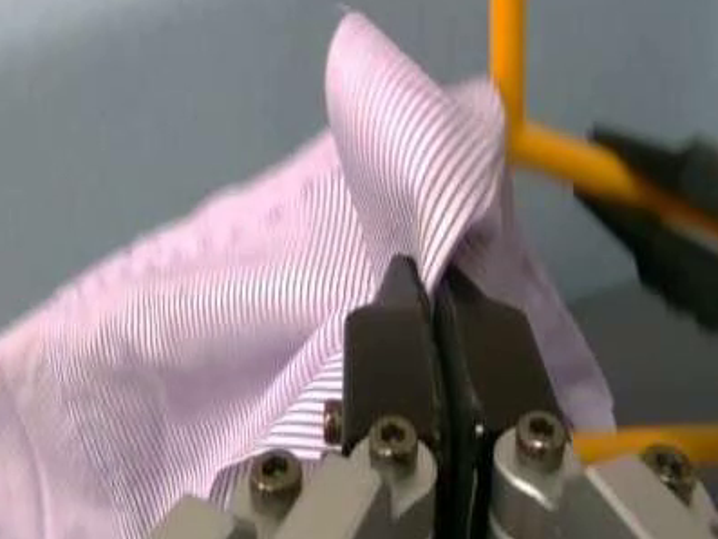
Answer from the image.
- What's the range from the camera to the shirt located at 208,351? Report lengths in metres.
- 0.181 m
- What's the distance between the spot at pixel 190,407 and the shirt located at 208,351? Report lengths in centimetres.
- 1.7 cm
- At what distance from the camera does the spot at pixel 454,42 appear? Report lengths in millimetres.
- 530 mm
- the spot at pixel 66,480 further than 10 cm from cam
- yes
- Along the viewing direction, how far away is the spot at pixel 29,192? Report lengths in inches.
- 20.6 in
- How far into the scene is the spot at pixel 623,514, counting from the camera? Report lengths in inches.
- 2.9 in
